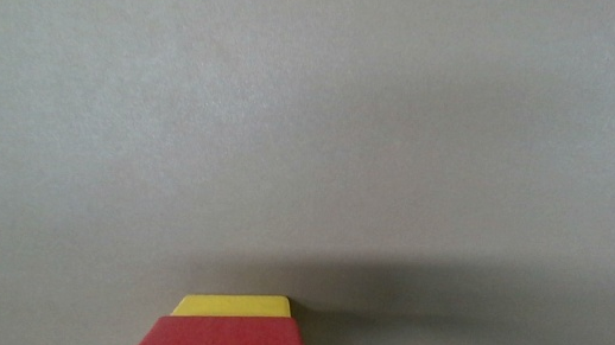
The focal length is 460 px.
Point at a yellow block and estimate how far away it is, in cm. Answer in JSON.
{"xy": [195, 305], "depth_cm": 20.1}
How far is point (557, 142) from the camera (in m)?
0.209
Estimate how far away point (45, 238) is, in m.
0.223
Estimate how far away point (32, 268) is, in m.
0.224
